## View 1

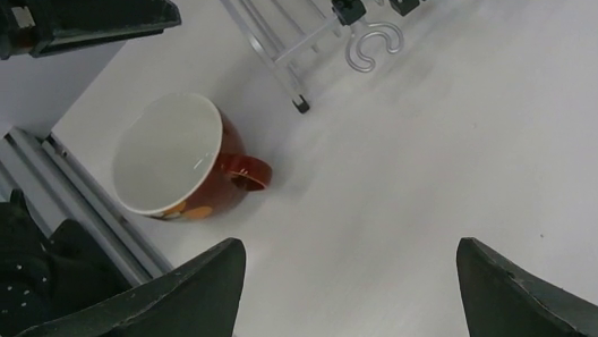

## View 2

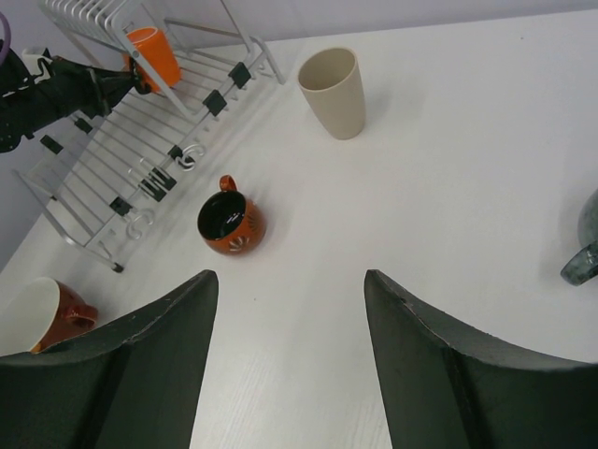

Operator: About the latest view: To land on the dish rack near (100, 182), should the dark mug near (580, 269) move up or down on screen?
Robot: Up
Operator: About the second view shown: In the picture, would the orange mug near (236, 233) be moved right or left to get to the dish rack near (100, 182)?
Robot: Left
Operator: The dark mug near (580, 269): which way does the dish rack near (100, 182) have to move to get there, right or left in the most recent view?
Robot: Right
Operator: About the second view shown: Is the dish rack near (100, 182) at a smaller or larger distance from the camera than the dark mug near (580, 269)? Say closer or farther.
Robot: Farther
